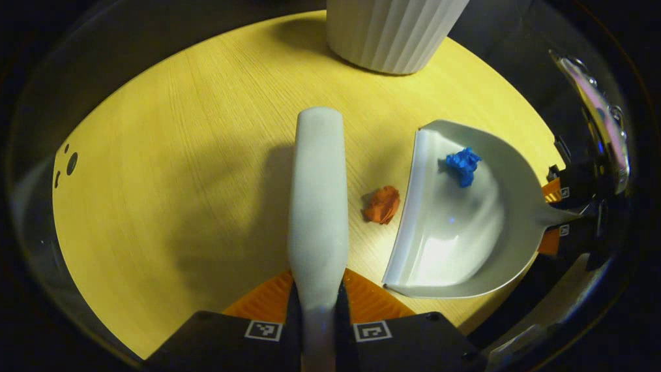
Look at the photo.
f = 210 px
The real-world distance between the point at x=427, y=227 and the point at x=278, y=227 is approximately 16 centimeters.
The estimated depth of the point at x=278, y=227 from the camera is 19 centimeters.
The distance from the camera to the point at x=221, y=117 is 23 centimeters.
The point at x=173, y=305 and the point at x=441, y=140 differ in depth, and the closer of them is the point at x=173, y=305.
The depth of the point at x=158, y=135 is 20 centimeters.
